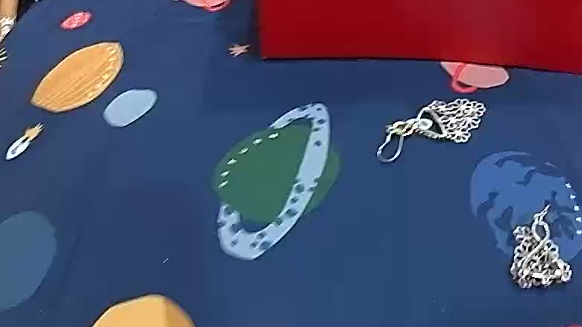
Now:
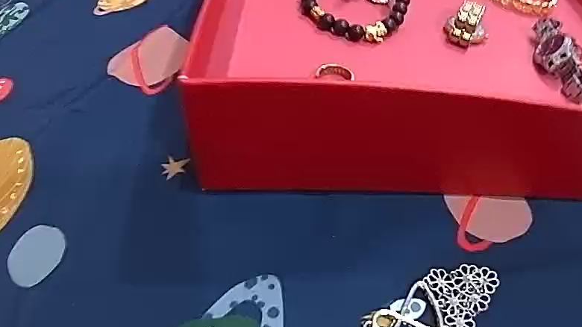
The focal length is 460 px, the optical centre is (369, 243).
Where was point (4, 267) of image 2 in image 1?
[101, 117]
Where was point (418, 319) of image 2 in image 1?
[427, 129]
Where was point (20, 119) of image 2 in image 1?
[103, 32]
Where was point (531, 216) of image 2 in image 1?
[508, 75]
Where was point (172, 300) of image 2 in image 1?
[244, 120]
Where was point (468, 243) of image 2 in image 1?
[460, 87]
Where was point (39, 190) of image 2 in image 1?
[130, 69]
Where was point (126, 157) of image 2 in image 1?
[200, 45]
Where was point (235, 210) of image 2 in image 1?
[288, 70]
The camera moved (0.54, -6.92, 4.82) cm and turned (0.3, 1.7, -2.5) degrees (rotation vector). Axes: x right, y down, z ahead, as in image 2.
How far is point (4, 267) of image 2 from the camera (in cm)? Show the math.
In image 1: (101, 117)
Lens distortion: too large to triangulate
Depth ≈ 12.3 cm
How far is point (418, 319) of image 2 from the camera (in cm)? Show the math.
In image 1: (427, 129)
Lens distortion: small
Without the rotation = (427, 129) rotated by (-0.3, -1.7, 2.5) degrees = (418, 134)
Disparity in y = 134 − 319 = -185 px
Pixels from centre = 134 − 243 = -109 px
Depth = (focal length × move down − pixels from centre × move ahead) ÷ disparity = (460 × (-6.92) − (-109) × 4.82) ÷ (-185) = (-3183.2 − (-525.38)) ÷ (-185) = -2657.82 ÷ (-185) = 14.4 cm
